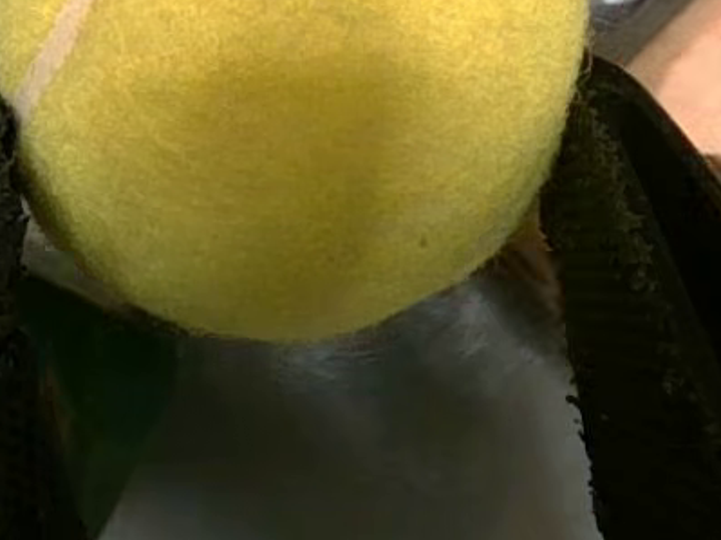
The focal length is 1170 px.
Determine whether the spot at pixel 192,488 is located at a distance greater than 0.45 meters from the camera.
No.
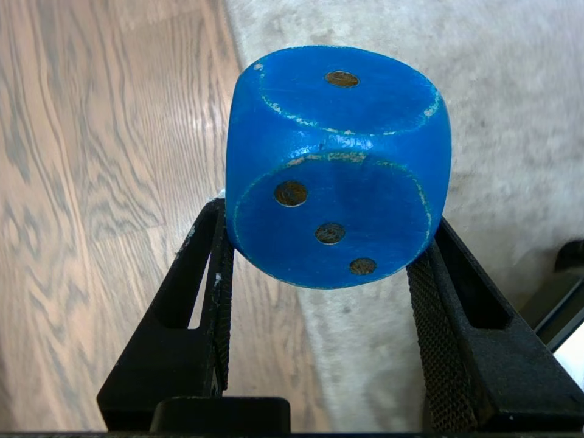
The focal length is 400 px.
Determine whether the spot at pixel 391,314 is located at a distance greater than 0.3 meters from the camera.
Yes.
